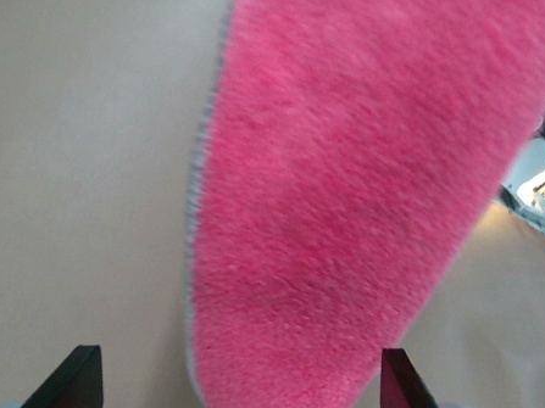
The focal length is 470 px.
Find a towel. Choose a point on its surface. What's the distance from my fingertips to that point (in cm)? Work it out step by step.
Where the fingertips would meet: pixel (243, 357), depth ≈ 16.4 cm
Towel: pixel (390, 162), depth ≈ 12.8 cm
Ahead = object depth − fingertip depth = 12.8 − 16.4 = -3.6 cm
Right of the fingertips ≈ 4.2 cm
Down from the fingertips ≈ -6.7 cm
Straight-line distance = √(ahead² + right² + down²) = √((-3.6)² + 4.2² + (-6.7)²) = 8.7 cm
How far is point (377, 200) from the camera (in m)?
0.132
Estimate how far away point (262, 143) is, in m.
0.132
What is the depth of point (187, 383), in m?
0.335
